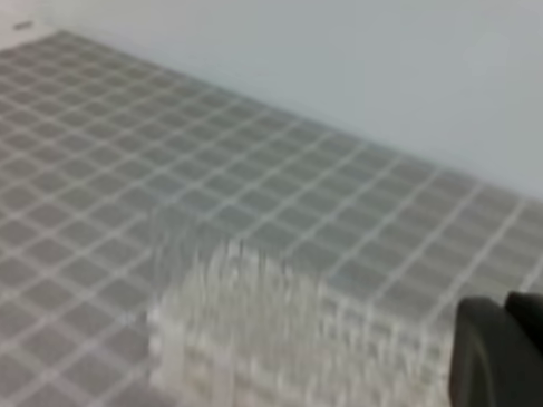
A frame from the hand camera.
<question>Estimate the camera's range to pixel (367, 273). Tell me briefly.</question>
<answer>Around 606mm.</answer>
<question>How far is pixel (339, 257) from me, looking through this camera? Tell me briefly.</question>
<answer>Maybe 625mm.</answer>
<question>Is pixel (322, 283) in excess of 270mm from the lens?</question>
<answer>yes</answer>
<question>distance from pixel (535, 13) to pixel (339, 257)? Tell me briefly.</question>
<answer>About 293mm.</answer>
<question>Does pixel (535, 13) fall at a range of less than 1000mm from the camera?</question>
<answer>yes</answer>
